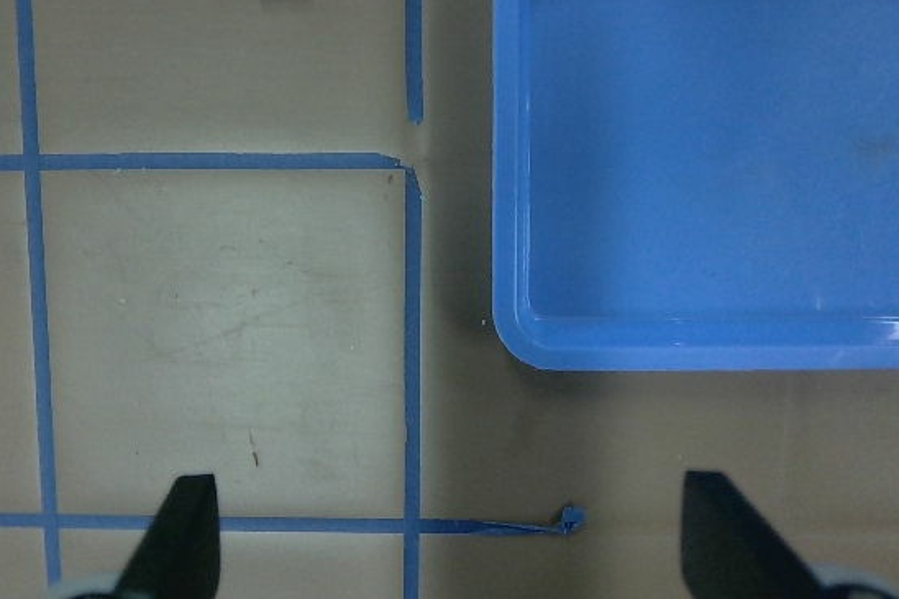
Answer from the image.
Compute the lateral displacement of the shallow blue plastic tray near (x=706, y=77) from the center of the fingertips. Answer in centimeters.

17.6 cm to the right

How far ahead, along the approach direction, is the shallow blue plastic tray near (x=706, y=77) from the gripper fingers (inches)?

12.3 in

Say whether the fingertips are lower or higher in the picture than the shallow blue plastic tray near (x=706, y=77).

lower

